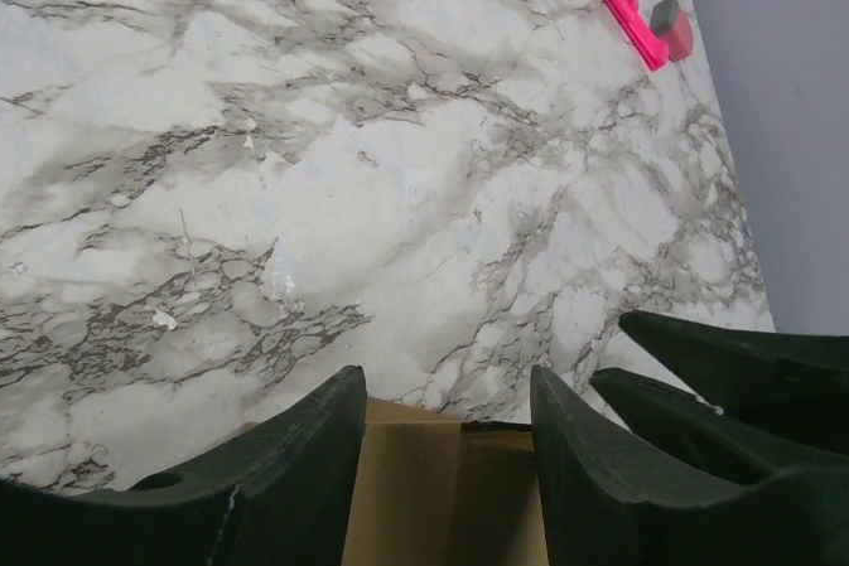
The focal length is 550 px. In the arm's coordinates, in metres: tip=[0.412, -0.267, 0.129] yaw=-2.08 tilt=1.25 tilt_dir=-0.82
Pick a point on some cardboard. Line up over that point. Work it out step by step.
Cardboard: pixel (445, 528)
Spot straight below the gripper: (271, 404)
Gap right in the picture ≈ -0.016 m (measured parallel to the ground, though from here the point appears right of the landing spot)
Gap up in the picture ≈ -0.035 m
Picture right, in the arm's axes = (cos(yaw), sin(yaw)) = (cos(-2.08), sin(-2.08)) = (-0.487, -0.873)
Picture up, in the arm's axes = (-sin(yaw), cos(yaw)) = (0.873, -0.487)
Move = gap right × picture right + gap up × picture up = -0.016 × (-0.487, -0.873) + (-0.035) × (0.873, -0.487) = (-0.023, 0.031) m
Target = tip + move = (0.412, -0.267) + (-0.023, 0.031) = (0.389, -0.236) m
Distance to move = √((-0.023)² + 0.031²) = 0.039 m
Lined up before the move (within 0.02 m)? 0.039 ≥ 0.02, so no
